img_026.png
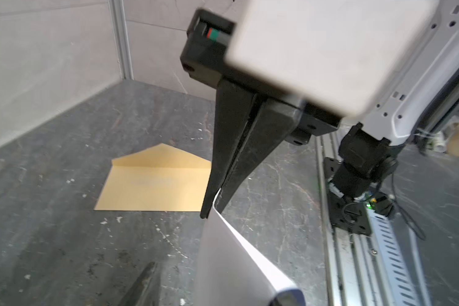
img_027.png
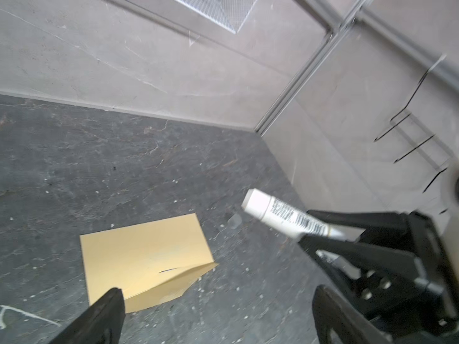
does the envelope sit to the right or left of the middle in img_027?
left
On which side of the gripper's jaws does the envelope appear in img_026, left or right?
left
